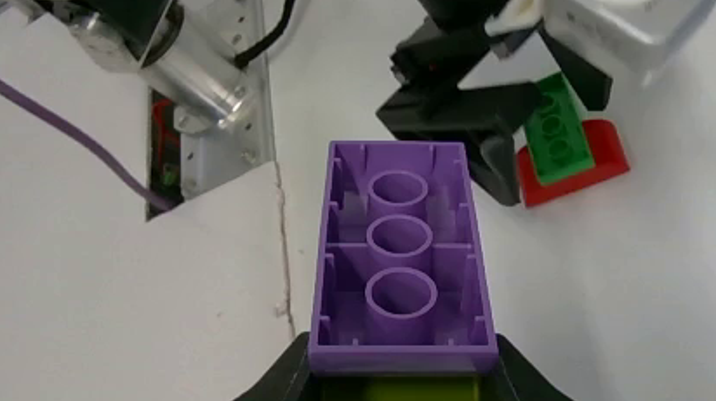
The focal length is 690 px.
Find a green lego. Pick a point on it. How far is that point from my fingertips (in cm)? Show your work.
Where the fingertips would meet: at (401, 352), depth: about 14.9 cm
Green lego: at (562, 157), depth: about 38.2 cm
Ahead = object depth - fingertip depth = 38.2 - 14.9 = 23.3 cm
Right of the fingertips: about 8.5 cm
Down from the fingertips: about -7.5 cm
Straight-line distance = sqrt(ahead^2 + right^2 + down^2) = sqrt(23.3^2 + 8.5^2 + (-7.5)^2) = 25.9 cm
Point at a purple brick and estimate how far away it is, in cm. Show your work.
Pixel: (404, 301)
Opposite edges: (318, 257), (480, 257)
Size in the image = 480 - 318 = 162 px
Actual size: about 3.1 cm
Distance from the camera = focal length * actual size / size in the image = 690 * 3.1 / 162 = 13.2 cm
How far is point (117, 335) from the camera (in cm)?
52.8
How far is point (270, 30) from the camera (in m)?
0.579
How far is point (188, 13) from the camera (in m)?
0.519
